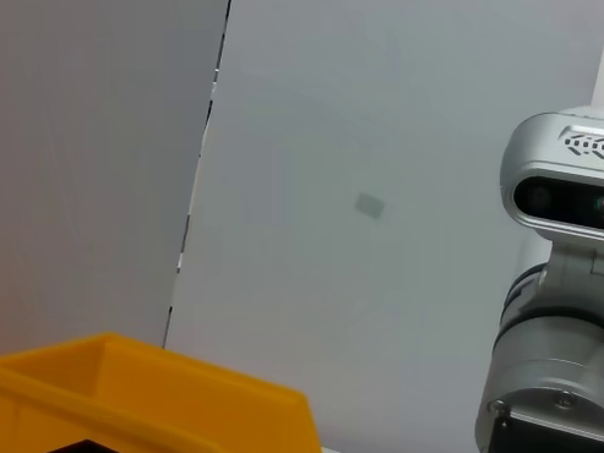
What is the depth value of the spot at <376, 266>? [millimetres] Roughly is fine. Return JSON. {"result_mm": 803}
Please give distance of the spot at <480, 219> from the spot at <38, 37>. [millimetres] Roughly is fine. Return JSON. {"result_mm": 464}
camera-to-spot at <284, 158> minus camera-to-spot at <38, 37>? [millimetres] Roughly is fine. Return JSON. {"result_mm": 266}
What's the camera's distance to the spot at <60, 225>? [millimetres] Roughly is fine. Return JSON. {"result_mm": 620}
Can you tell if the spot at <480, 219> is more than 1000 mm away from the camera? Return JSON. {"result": false}
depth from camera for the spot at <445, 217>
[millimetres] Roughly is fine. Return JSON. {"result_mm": 787}
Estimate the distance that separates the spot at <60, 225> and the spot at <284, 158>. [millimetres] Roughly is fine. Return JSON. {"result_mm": 272}
